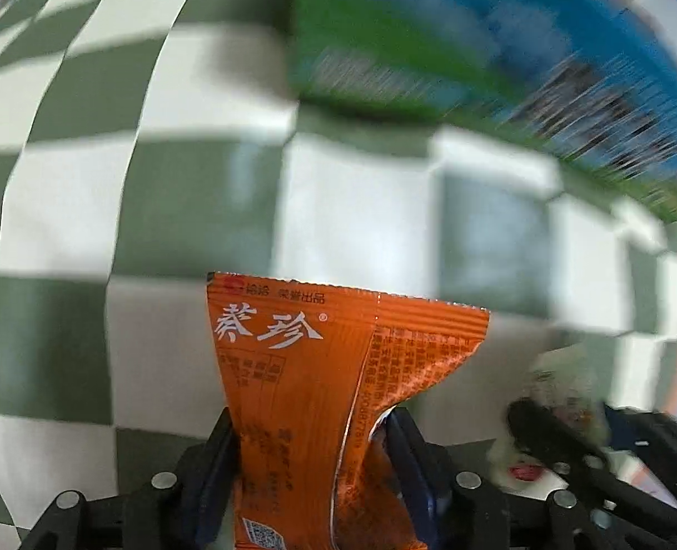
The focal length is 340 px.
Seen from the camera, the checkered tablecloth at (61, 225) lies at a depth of 12.0 cm.
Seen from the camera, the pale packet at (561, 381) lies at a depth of 11.3 cm.
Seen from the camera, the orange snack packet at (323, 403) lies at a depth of 8.6 cm.
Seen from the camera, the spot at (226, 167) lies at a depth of 14.3 cm.
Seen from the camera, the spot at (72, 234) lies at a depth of 12.1 cm.
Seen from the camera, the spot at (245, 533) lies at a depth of 8.9 cm.
